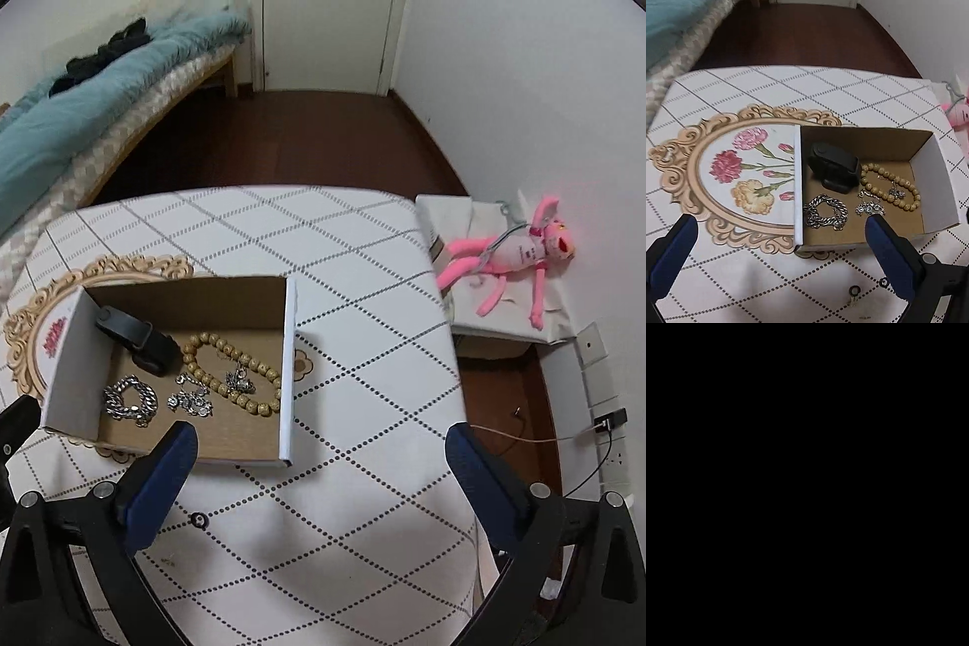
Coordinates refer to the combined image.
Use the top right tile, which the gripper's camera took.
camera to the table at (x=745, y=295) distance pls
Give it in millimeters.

180 mm

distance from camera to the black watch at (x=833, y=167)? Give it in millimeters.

218 mm

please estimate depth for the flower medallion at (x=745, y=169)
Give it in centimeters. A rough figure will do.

25 cm

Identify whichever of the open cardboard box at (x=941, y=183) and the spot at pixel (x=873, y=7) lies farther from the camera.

the spot at pixel (x=873, y=7)

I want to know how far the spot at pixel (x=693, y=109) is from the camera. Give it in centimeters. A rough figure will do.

30 cm

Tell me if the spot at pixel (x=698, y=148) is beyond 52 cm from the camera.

no

